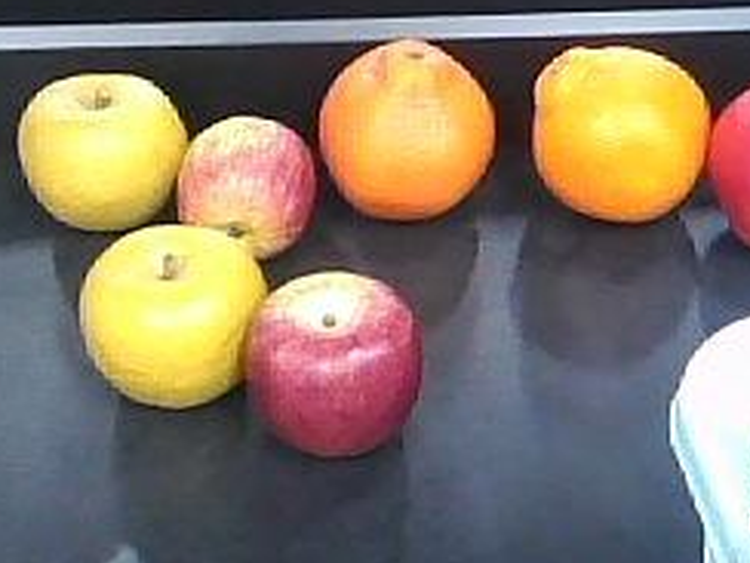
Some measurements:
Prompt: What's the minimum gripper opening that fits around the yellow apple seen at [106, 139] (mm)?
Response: 77 mm wide.

